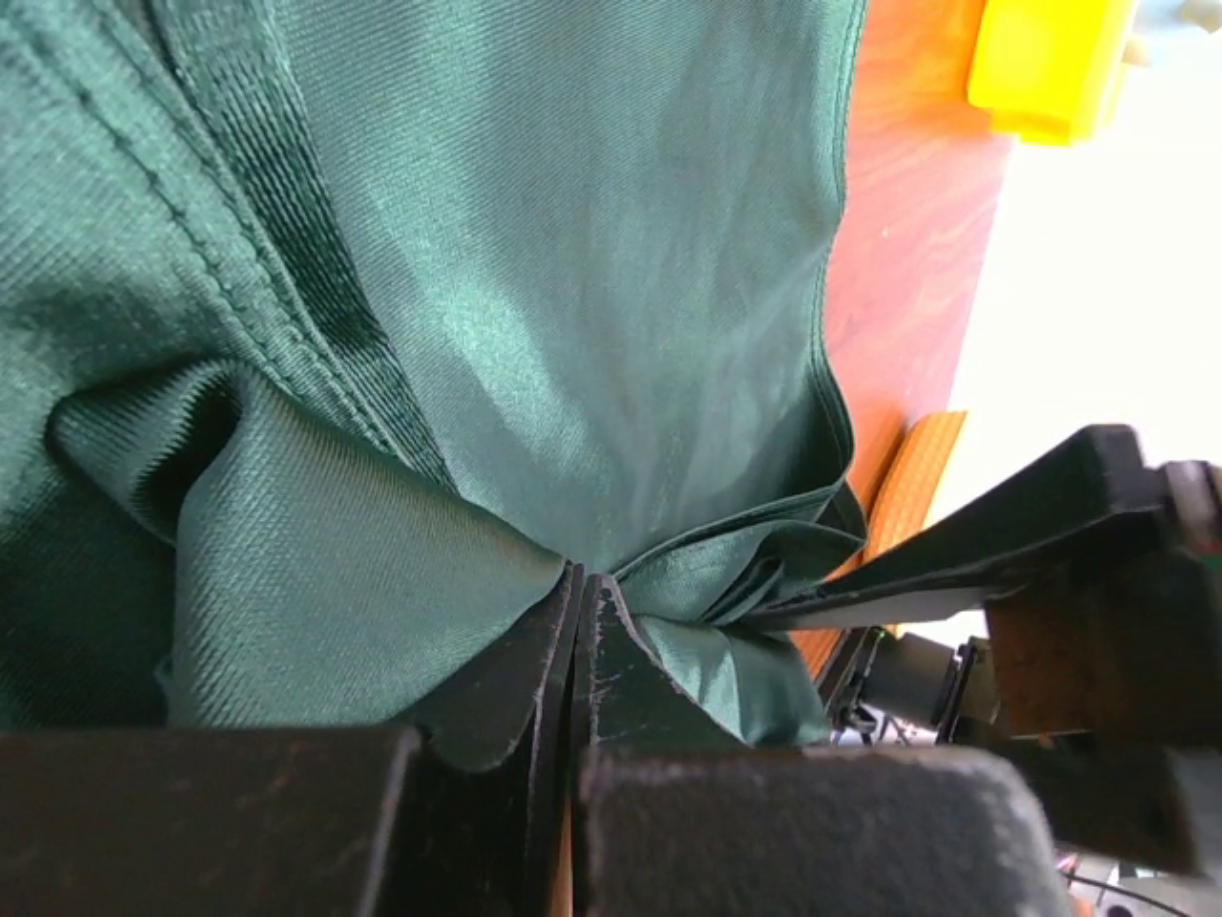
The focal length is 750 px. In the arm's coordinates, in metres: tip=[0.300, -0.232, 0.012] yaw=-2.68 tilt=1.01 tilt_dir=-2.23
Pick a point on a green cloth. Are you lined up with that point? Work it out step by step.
Green cloth: pixel (405, 306)
Spot straight below the gripper: (556, 576)
Error right in the picture ≈ -0.032 m
Error up in the picture ≈ 0.063 m
Picture right, in the arm's axes = (cos(yaw), sin(yaw)) = (cos(-2.68), sin(-2.68)) = (-0.895, -0.445)
Picture up, in the arm's axes = (-sin(yaw), cos(yaw)) = (0.445, -0.895)
Move = error right × picture right + error up × picture up = -0.032 × (-0.895, -0.445) + 0.063 × (0.445, -0.895) = (0.057, -0.042) m
New position = tip + move = (0.300, -0.232) + (0.057, -0.042) = (0.357, -0.274) m
Length of the move = √(0.057² + (-0.042)²) = 0.071 m
Lined up (within 0.02 m)? 0.071 ≥ 0.02, so no
